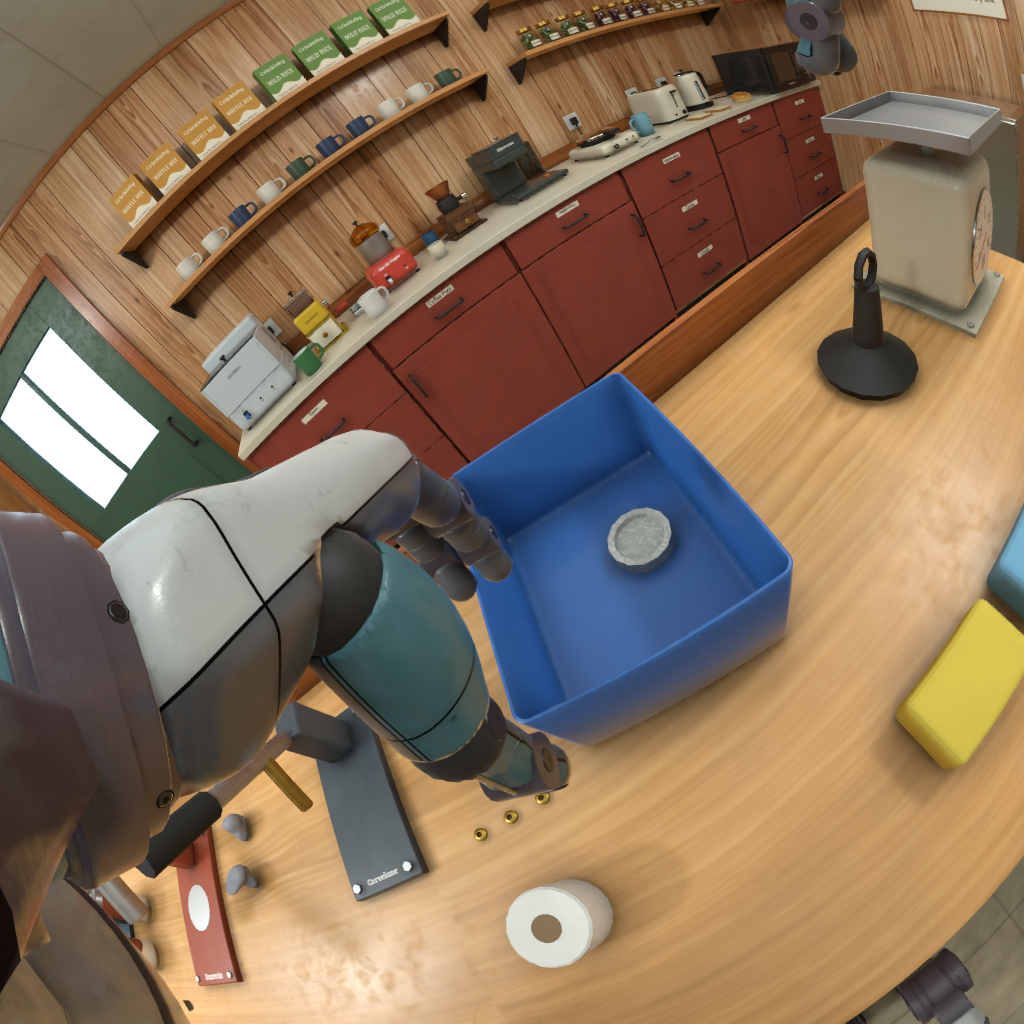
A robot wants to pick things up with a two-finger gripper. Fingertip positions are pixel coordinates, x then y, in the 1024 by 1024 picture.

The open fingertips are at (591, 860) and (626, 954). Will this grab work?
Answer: No

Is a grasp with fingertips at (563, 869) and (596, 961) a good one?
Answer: Yes

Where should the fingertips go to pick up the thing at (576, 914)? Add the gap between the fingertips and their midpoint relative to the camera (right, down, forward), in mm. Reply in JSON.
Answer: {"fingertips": [[538, 875], [591, 964]], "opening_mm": 89, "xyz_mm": [40, 307, 245]}

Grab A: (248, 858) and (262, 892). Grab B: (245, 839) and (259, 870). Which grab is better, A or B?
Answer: A

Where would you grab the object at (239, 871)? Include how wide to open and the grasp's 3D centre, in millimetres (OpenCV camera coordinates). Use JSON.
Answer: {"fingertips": [[245, 853], [257, 909]], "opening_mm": 83, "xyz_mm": [-340, 481, 388]}

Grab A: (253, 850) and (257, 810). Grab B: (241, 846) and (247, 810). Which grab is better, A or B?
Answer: B

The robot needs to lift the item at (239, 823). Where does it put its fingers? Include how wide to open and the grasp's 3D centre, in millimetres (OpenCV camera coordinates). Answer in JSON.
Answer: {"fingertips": [[241, 810], [246, 846]], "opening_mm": 56, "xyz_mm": [-368, 434, 445]}

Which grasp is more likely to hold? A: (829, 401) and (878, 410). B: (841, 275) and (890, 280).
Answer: B

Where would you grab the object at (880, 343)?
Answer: [[846, 279], [880, 281]]

